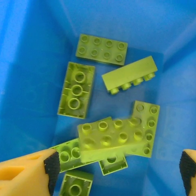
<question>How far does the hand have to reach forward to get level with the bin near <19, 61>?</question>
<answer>4.0 centimeters ahead.</answer>
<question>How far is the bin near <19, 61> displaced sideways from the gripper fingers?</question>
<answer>Roughly 6.9 centimeters to the left for the bin near <19, 61>.</answer>
